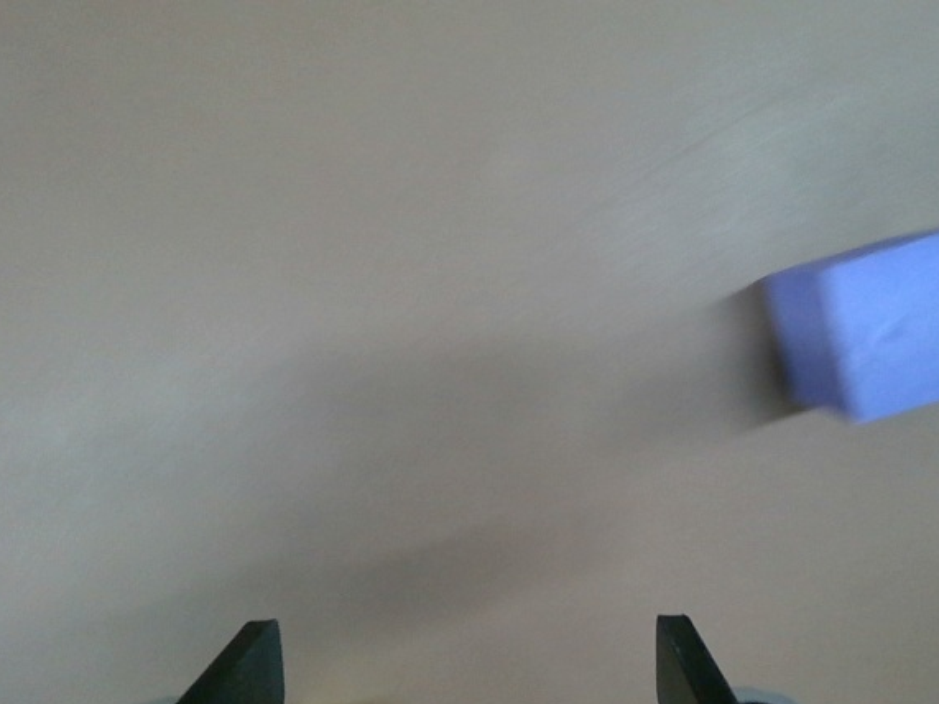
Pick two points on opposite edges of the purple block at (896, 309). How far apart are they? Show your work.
Actual size: about 6.2 cm
Endpoints: (878, 244), (924, 404)
Size in pixels = sqrt((924 - 878)^2 + (404 - 244)^2) = 166 px
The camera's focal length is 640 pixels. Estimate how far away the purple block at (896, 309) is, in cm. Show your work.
Distance from the camera = focal length * actual size / size in pixels = 640 * 6.2 / 166 = 23.9 cm
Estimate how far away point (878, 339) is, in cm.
23.2
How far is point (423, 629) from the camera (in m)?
0.317
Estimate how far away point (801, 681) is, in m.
0.313
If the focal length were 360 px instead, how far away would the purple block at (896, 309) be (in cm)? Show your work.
Distance from the camera = focal length * actual size / size in pixels = 360 * 6.2 / 166 = 13.4 cm
